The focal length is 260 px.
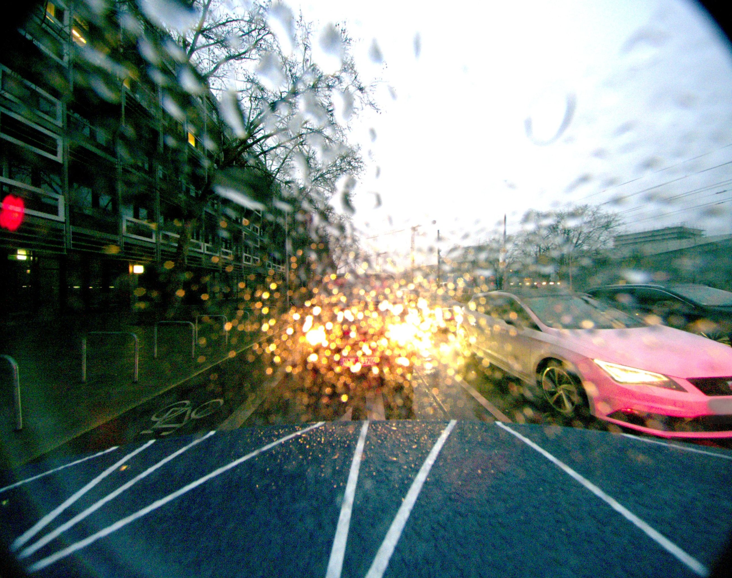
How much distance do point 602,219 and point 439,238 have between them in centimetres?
4810

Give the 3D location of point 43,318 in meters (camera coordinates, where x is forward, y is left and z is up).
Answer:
(12.58, 15.83, -1.32)

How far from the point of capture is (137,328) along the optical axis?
35.1ft

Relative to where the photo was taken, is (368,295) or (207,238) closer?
(368,295)

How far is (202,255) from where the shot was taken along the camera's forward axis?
21021mm

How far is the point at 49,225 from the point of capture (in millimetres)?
10503

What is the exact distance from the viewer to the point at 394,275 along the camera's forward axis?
237 feet

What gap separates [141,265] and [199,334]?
12.8m

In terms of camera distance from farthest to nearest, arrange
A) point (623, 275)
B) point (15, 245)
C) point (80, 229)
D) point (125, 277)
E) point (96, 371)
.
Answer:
point (623, 275) → point (125, 277) → point (80, 229) → point (15, 245) → point (96, 371)

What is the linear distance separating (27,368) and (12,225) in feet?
30.3

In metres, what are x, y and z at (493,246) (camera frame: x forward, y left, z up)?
(70.53, -34.66, 12.50)

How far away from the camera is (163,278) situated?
22.2m

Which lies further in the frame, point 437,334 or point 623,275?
point 623,275

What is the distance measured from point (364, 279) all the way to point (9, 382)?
22.4 feet

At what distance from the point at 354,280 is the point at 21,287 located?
24.8 metres

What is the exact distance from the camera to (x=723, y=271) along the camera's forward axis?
29.4 m

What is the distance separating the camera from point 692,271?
1271 inches

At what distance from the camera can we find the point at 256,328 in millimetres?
11471

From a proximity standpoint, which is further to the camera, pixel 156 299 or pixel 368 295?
pixel 156 299

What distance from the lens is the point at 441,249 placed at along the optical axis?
3713 centimetres

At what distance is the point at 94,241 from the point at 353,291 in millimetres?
14978

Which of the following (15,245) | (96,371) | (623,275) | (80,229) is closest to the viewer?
(96,371)

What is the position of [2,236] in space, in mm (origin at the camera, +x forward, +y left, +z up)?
(9886, 14017, 2132)
